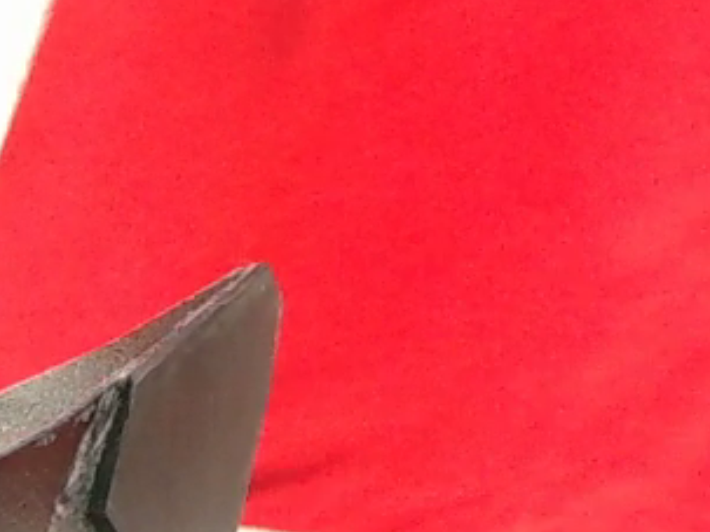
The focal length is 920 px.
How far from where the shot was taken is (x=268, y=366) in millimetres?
148

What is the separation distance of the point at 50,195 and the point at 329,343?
0.091 m

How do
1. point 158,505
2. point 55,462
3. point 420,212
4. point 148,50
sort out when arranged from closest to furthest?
point 55,462 < point 158,505 < point 148,50 < point 420,212

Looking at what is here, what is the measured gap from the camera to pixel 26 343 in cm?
27.6

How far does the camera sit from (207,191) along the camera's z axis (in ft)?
0.905

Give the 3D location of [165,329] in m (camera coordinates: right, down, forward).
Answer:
(-0.023, 0.007, 0.119)

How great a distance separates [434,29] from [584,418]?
5.67 inches

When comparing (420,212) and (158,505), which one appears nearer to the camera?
(158,505)

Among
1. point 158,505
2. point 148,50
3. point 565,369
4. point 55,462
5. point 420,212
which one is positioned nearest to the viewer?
point 55,462

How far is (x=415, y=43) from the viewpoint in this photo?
278 mm

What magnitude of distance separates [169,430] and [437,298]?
0.635 feet

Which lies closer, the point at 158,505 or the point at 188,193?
the point at 158,505

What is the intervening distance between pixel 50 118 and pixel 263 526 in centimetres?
14.0

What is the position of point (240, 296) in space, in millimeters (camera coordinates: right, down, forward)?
(-16, 4, 134)

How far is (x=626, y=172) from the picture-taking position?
30.2cm

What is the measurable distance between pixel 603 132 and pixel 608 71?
20mm

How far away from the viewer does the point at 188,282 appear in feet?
0.921

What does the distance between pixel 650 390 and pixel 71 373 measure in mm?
257

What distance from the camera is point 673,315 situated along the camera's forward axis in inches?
12.49

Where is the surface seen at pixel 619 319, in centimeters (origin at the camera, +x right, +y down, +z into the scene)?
(9.2, 1.9, 31.3)

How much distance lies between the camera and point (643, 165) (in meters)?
0.303

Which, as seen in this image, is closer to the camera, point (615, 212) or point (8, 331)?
point (8, 331)

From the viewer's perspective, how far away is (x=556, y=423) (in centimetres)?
31.7
